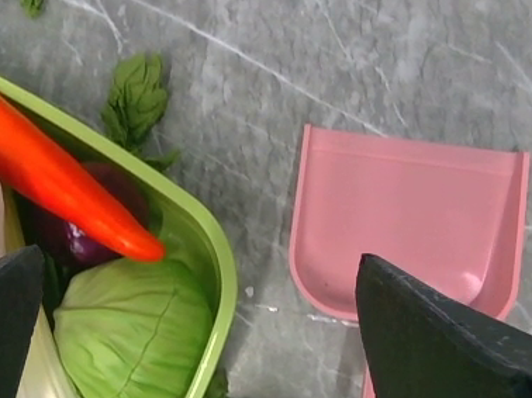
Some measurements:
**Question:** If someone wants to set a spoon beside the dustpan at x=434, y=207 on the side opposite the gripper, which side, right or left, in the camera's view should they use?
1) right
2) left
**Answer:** 1)

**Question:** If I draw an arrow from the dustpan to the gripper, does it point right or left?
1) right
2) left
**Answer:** 2)

